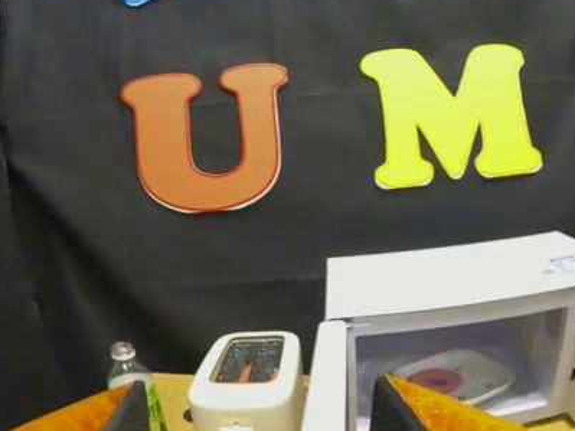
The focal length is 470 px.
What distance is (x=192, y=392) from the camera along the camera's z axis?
0.457 m

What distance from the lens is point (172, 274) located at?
78.7cm

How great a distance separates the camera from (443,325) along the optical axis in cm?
44.3

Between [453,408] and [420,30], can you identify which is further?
[420,30]

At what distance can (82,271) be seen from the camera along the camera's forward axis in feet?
2.596

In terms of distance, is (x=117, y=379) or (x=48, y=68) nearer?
(x=117, y=379)

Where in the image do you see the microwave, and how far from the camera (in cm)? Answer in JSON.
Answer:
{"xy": [490, 314], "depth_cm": 43.8}

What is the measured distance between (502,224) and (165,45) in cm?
72.9

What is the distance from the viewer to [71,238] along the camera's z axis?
769mm

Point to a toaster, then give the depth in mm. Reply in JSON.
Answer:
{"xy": [245, 402], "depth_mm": 438}

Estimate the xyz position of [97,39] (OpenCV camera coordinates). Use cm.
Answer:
(-35.5, -36.8, 74.9)

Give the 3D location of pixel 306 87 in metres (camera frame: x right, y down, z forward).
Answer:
(0.034, -0.255, 0.779)

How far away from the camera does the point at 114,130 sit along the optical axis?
2.520 ft

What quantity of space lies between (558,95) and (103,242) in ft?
3.022

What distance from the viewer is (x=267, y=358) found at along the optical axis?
53.1 centimetres

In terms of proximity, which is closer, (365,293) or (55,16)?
(365,293)

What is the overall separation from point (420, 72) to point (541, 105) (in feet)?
0.847

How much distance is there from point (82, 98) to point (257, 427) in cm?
67.7

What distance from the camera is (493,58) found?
77.0cm
